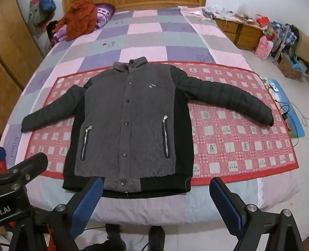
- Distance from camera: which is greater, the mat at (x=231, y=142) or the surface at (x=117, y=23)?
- the surface at (x=117, y=23)
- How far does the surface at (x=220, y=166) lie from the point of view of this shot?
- roughly 43.8 centimeters
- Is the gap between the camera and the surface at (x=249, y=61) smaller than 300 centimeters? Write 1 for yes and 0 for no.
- 1
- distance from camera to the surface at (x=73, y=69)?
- roughly 80.8 centimeters
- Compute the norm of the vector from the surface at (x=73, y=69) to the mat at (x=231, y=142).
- roughly 100.7 centimeters
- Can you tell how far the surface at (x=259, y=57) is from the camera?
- roughly 158.0 centimeters
